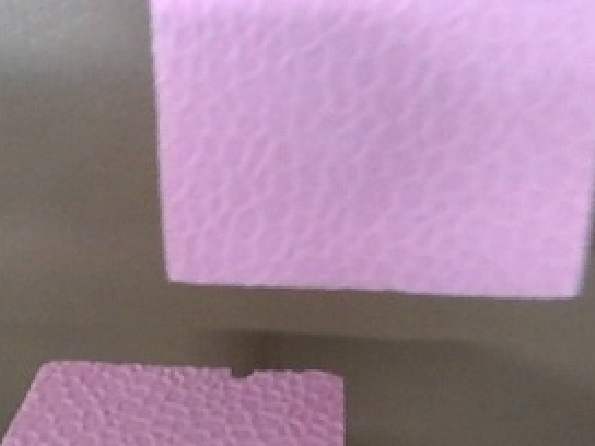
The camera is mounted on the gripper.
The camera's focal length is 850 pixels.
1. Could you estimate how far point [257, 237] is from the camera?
Somewhere near 132 millimeters.
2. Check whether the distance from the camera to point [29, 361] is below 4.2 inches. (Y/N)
N
